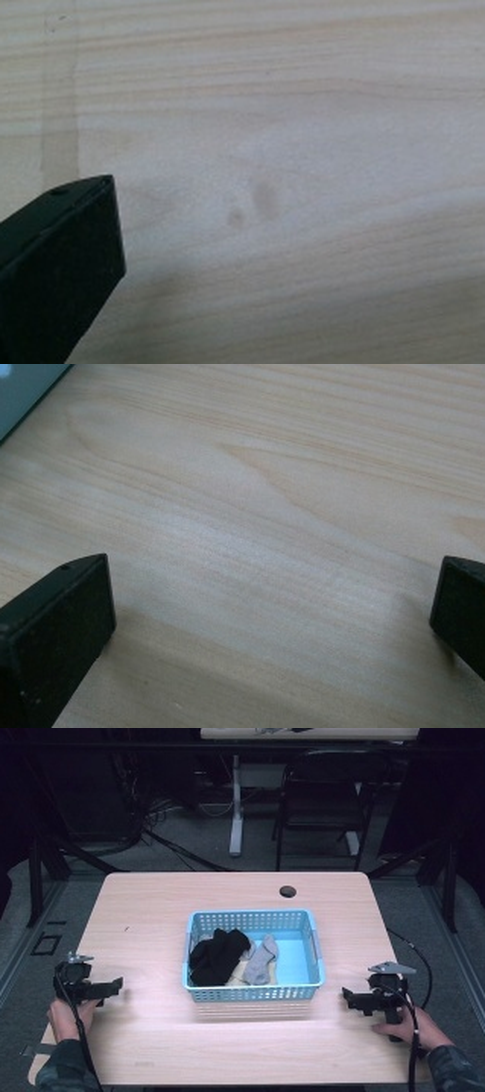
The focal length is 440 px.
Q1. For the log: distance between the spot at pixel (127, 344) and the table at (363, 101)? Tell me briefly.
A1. Just about 0.089 m.

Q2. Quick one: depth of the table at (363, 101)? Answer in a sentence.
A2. It's 0.124 m away.

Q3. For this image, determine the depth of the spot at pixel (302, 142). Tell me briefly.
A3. Close to 0.121 m.

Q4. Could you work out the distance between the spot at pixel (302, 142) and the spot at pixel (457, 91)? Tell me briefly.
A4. Just about 0.050 m.

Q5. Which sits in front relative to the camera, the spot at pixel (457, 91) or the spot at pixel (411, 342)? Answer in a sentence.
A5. The spot at pixel (411, 342) is closer.

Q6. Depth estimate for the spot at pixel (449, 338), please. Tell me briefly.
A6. About 0.098 m.

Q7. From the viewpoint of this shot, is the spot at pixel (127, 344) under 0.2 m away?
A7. Yes

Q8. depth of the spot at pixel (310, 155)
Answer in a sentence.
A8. I'd say 0.119 m.

